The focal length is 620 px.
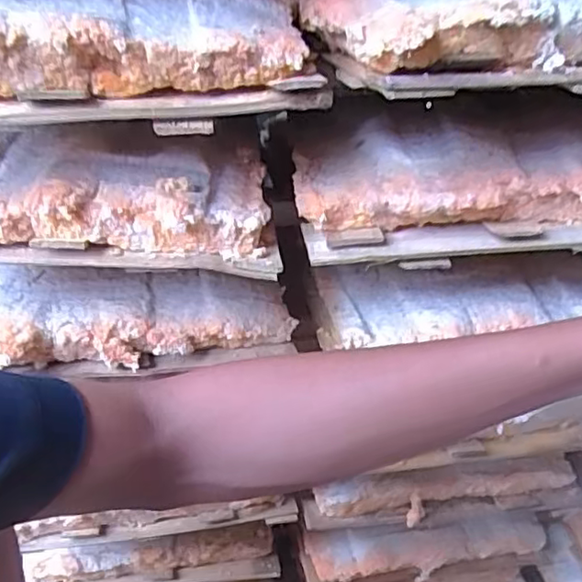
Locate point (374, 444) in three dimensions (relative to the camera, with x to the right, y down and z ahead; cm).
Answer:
(3.8, 7.2, 28.0)

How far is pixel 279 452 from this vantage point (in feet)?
0.90

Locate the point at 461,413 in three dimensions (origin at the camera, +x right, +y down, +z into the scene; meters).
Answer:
(0.076, 0.057, 0.278)

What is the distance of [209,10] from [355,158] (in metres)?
0.11

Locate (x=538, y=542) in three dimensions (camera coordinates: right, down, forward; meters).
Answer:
(0.227, 0.233, 0.549)

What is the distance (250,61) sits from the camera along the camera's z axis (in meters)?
0.28

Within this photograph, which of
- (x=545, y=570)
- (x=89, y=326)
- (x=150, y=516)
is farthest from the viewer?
(x=545, y=570)

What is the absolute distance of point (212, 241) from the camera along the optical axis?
32.9 cm

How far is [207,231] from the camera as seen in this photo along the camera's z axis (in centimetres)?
32.3

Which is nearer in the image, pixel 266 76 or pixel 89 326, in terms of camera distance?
pixel 266 76

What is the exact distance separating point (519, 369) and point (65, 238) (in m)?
0.23

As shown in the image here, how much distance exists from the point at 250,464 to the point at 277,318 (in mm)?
151

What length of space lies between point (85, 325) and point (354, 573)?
0.31 meters

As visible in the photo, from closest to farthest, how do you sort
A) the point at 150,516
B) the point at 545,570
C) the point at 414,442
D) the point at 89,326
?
1. the point at 414,442
2. the point at 89,326
3. the point at 150,516
4. the point at 545,570

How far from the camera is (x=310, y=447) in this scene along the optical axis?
0.901ft

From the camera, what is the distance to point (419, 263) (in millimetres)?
361

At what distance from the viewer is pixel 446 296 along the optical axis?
42.1 centimetres

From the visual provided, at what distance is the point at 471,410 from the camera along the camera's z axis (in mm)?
277

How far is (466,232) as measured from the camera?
361 mm

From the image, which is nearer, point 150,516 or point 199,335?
point 199,335

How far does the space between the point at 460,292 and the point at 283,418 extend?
0.647 ft

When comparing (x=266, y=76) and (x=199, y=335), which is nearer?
(x=266, y=76)

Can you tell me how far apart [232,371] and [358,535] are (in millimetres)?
300
